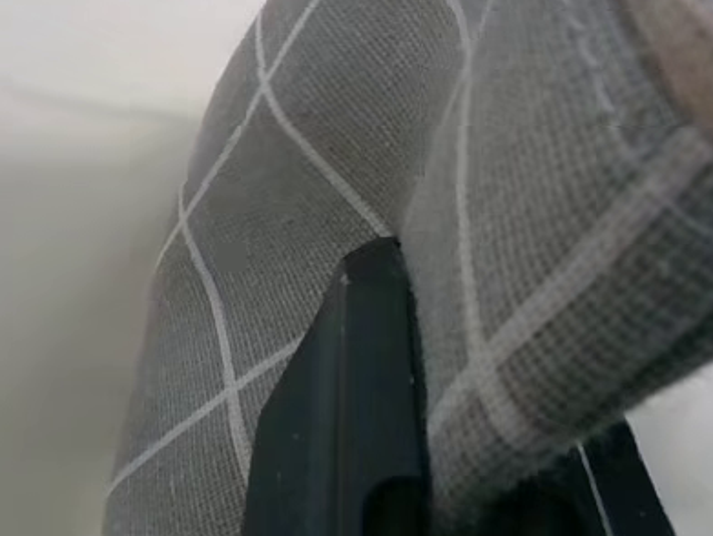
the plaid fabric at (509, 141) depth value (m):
0.062
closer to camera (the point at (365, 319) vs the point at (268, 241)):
point at (365, 319)
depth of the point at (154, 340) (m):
0.134
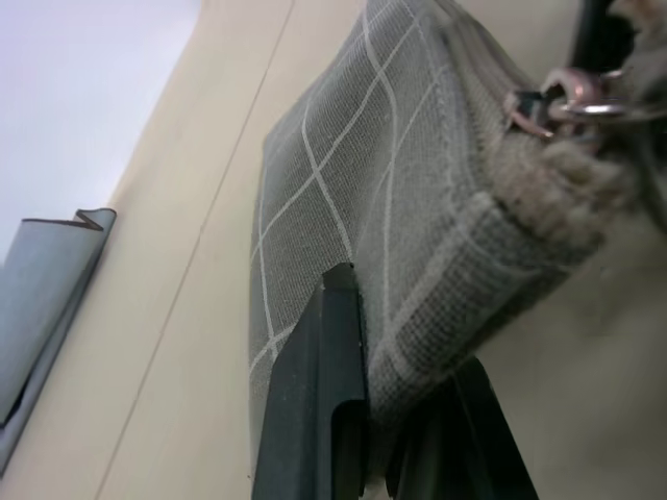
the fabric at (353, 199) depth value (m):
0.111
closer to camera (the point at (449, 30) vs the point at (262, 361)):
point at (449, 30)
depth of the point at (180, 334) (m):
0.243
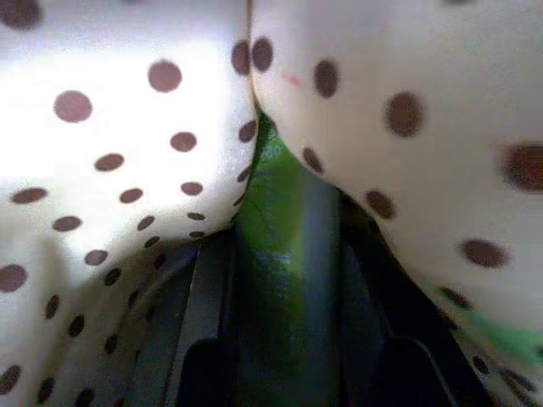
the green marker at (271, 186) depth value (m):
0.072
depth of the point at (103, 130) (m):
0.056
